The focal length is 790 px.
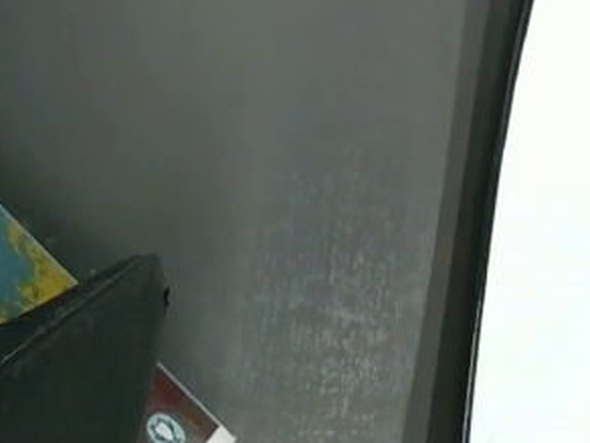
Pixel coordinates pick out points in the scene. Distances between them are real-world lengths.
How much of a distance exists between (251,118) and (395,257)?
0.203 feet

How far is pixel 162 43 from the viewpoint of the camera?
0.725 ft

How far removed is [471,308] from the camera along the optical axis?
241 mm

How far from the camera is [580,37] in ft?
0.798

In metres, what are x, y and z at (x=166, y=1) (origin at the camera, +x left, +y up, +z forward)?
(0.035, 0.061, 0.221)

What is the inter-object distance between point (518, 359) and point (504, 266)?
2.9cm

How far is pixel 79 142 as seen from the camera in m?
0.215

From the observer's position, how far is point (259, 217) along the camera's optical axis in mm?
231

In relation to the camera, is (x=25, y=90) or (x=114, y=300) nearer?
(x=114, y=300)

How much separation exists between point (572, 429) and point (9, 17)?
20.6 centimetres

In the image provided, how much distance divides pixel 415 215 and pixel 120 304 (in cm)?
13.4

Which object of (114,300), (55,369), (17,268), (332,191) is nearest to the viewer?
(55,369)

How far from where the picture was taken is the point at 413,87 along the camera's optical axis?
0.807 ft

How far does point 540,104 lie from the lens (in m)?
0.240

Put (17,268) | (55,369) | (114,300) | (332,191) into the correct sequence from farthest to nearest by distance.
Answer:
(332,191) > (17,268) > (114,300) > (55,369)

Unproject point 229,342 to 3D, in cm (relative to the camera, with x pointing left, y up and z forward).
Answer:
(1.8, -3.4, 22.9)

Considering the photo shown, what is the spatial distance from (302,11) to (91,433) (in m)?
0.150

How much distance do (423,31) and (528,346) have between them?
0.105 meters

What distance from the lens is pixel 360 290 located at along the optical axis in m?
0.242

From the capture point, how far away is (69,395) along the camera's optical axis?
0.112m

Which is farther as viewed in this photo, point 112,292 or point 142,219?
point 142,219

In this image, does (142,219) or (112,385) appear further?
(142,219)

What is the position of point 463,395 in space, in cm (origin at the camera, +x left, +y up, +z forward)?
(-5.1, -5.2, 23.6)
